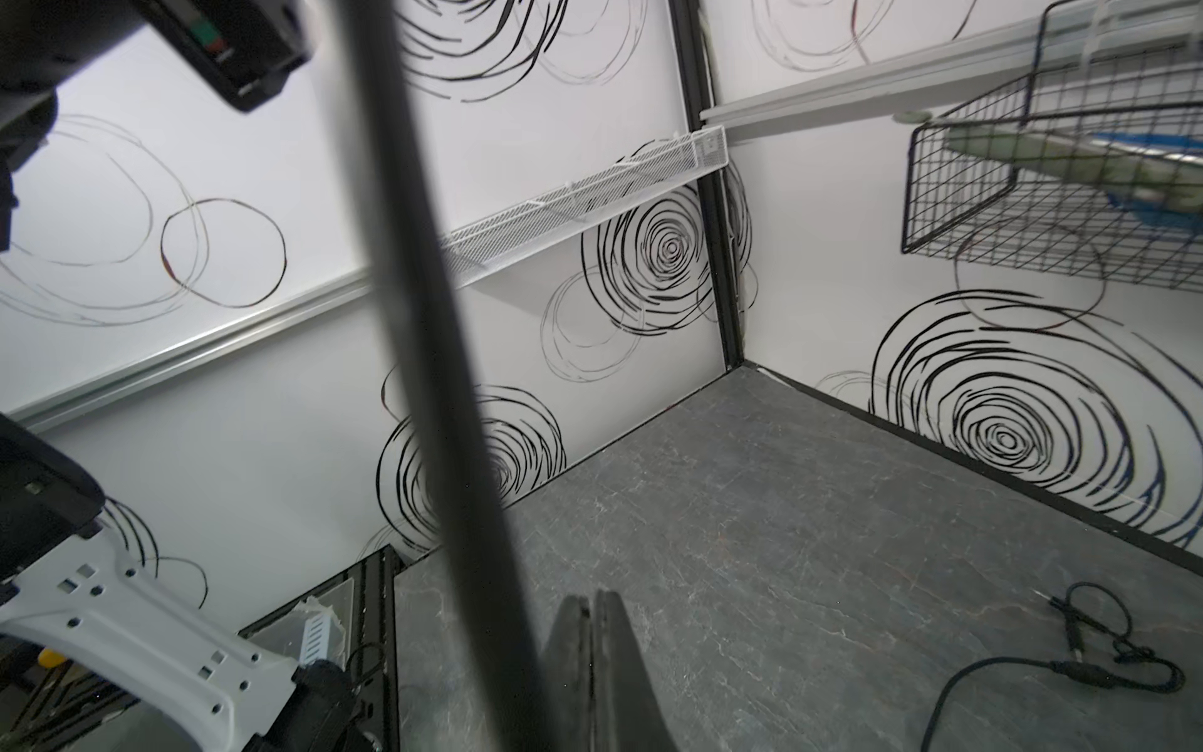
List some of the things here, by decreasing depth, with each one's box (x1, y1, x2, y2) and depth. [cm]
- black metal pole: [669, 0, 744, 370]; 63.6 cm
- white perforated metal rail: [442, 125, 729, 288]; 54.9 cm

